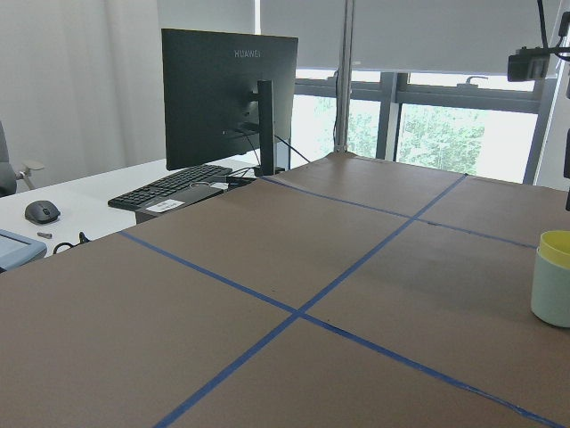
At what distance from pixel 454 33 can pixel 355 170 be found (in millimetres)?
1319

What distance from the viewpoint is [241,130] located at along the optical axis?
1149mm

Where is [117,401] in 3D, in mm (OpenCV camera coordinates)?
(-160, 177, 393)

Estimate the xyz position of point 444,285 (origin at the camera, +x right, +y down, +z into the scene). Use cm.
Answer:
(22.9, 10.0, 59.2)

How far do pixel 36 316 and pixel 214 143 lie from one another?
0.65m

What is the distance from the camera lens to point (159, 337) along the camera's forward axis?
0.48 meters

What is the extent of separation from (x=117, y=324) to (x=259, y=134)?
0.73 m

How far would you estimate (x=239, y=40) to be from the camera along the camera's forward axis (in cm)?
104.6

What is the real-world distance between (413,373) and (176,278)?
34.6 centimetres

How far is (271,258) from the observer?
2.175 ft

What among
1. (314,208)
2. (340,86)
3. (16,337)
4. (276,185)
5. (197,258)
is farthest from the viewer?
(340,86)

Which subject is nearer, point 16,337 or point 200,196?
point 16,337

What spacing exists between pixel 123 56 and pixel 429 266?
2.19 metres

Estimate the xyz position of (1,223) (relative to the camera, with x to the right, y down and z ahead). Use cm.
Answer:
(-69.9, 1.9, 101.5)

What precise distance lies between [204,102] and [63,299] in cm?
60.5

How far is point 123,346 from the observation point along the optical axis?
465 mm

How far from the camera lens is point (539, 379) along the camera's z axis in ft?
1.39

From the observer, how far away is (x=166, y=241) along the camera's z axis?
71.6 cm

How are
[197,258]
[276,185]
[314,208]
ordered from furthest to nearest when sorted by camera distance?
[276,185] > [314,208] > [197,258]

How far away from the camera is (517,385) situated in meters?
0.42

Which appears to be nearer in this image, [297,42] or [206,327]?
[206,327]

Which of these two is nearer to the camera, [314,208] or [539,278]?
[539,278]

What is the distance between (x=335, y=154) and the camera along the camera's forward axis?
4.217 feet
